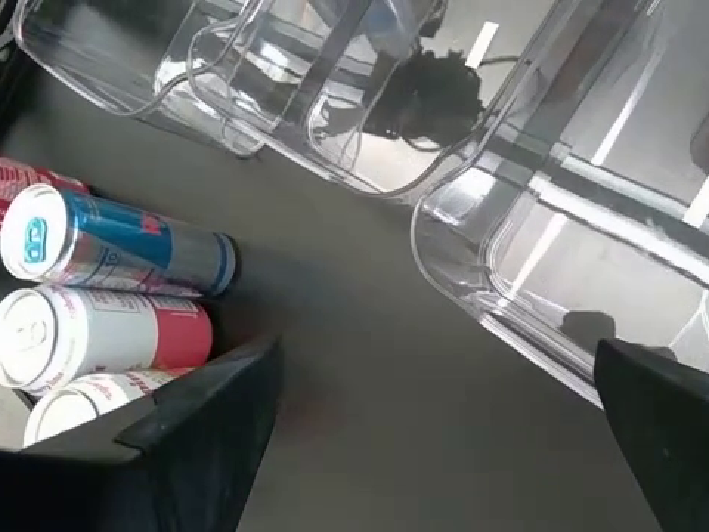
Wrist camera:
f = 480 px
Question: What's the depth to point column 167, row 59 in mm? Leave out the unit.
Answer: 444

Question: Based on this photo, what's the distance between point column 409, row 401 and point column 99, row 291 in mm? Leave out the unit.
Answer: 201

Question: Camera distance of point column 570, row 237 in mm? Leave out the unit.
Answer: 275

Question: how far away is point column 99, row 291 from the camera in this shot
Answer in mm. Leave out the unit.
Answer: 299

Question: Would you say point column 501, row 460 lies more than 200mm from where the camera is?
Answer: Yes

